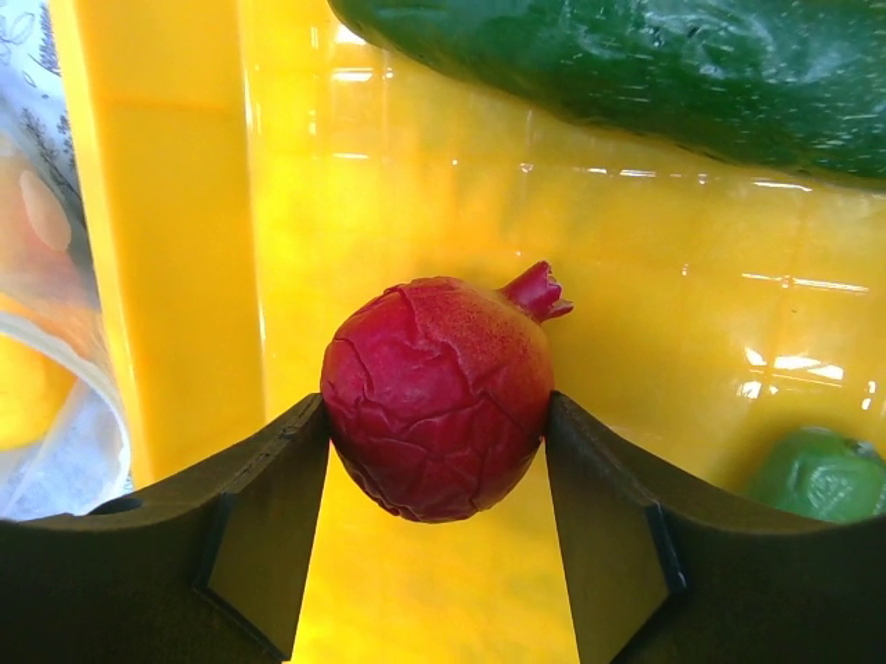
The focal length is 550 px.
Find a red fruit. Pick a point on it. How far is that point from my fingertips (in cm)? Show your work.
Where the fingertips would meet: pixel (438, 408), depth ~ 14.9 cm
Red fruit: pixel (438, 379), depth ~ 12.4 cm
Ahead = object depth - fingertip depth = 12.4 - 14.9 = -2.5 cm
Right of the fingertips ~ 0.0 cm
Down from the fingertips ~ -1.0 cm
Total distance = sqrt(ahead**2 + right**2 + down**2) = sqrt((-2.5)**2 + 0.0**2 + (-1.0)**2) = 2.7 cm
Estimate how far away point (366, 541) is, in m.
0.245
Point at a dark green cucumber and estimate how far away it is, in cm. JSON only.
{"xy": [773, 83], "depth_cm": 10.6}
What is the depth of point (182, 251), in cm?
18.7
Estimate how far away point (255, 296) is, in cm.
22.3
